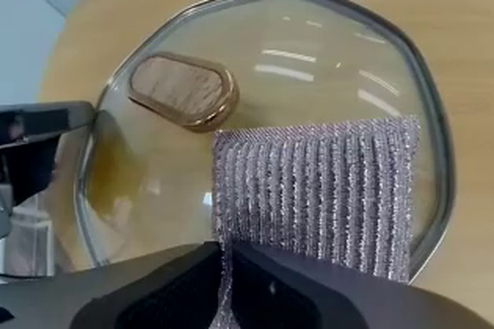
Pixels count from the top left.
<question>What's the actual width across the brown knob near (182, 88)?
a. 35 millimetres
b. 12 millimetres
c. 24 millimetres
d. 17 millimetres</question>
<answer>a.</answer>
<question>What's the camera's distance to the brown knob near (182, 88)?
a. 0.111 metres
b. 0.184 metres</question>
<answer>a.</answer>
